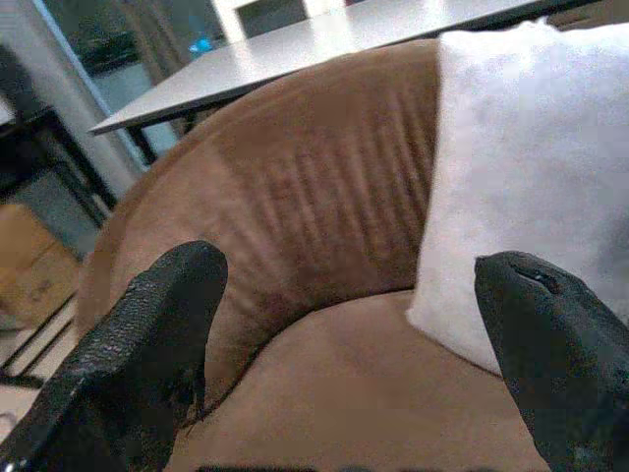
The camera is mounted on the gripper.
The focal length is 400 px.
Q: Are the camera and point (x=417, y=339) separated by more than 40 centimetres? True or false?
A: True.
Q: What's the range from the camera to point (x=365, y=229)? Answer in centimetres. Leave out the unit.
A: 66.0
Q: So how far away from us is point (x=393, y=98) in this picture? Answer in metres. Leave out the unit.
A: 0.617
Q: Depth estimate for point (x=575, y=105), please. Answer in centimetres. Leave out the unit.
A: 34.8
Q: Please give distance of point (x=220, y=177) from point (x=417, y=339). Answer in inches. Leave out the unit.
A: 15.6
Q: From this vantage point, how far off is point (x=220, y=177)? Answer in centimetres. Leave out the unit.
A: 64.6
